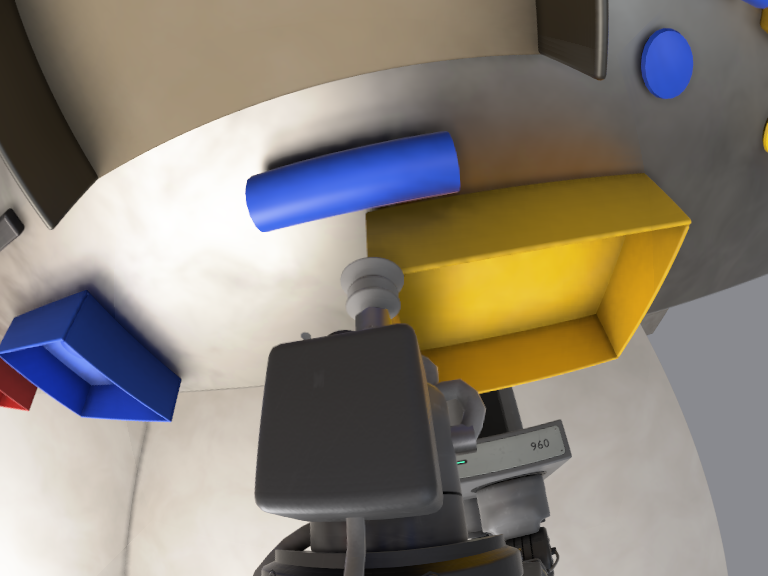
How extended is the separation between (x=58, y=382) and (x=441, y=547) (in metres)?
0.413

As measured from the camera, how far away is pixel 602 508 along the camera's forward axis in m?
1.042

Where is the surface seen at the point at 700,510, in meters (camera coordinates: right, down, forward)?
(1.444, 1.015, 0.840)

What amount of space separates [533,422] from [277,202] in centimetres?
160.4

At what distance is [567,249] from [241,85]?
7.48 inches

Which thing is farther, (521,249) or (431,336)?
(431,336)

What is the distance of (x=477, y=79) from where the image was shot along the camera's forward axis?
0.117 m

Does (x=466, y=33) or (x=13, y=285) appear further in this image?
(x=13, y=285)

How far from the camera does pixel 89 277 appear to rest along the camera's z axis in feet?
0.578

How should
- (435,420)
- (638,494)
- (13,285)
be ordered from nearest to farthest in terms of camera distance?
(435,420) < (13,285) < (638,494)

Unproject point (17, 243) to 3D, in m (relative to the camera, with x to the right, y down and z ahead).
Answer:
(-0.264, -0.032, 0.144)

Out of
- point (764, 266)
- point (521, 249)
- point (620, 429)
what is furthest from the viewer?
point (620, 429)

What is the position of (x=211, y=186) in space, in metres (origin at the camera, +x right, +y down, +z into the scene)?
(-0.082, -0.048, 0.144)

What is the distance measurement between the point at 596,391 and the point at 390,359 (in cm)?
177.0

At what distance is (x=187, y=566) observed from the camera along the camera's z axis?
44.37 inches

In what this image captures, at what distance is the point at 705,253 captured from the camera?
0.651 ft

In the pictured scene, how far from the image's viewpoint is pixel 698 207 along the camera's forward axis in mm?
164

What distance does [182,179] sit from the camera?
139 mm

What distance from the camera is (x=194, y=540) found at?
123.0cm

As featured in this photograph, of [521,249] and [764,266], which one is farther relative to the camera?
[764,266]

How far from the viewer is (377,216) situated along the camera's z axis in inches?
6.21

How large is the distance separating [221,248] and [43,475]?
6.311 feet

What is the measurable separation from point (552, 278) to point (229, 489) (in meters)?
1.830
